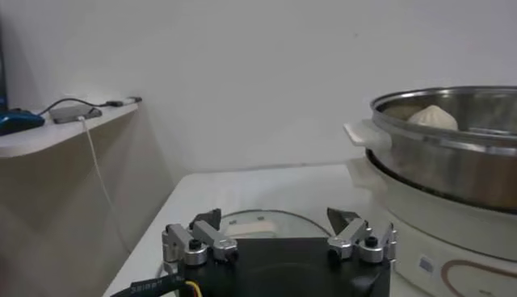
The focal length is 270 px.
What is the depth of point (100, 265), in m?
0.893
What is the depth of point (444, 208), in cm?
27.6
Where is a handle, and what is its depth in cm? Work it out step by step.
Pixel: (368, 136)
Opposite edges: (347, 135), (389, 135)
Apparent span = 389 - 347 = 42 px
Physical span ≈ 5.1 cm
Depth = focal length × physical span / apparent span = 270 × 5.1 / 42 = 32.8 cm
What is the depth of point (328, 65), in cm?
64.6
